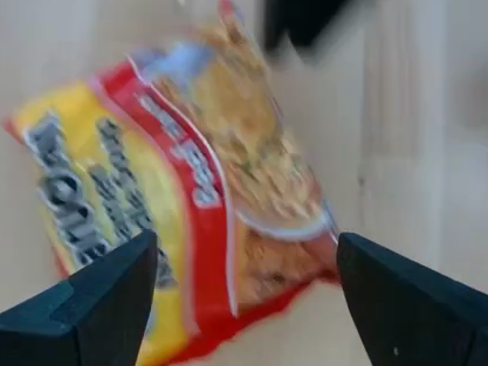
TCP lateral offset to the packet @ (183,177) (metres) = left by 0.021
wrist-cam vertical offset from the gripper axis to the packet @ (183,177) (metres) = up by 0.004
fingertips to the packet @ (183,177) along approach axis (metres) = 0.048
